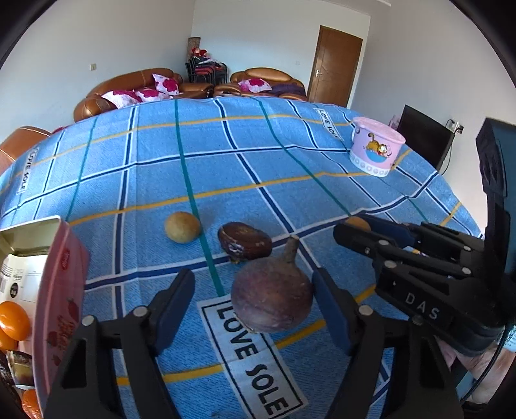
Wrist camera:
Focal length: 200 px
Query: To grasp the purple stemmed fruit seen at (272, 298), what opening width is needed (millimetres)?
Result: 43 millimetres
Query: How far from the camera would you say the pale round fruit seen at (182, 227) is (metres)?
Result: 0.147 metres
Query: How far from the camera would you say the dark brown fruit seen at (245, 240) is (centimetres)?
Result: 13.6 centimetres
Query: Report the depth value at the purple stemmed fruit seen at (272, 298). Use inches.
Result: 3.6 inches
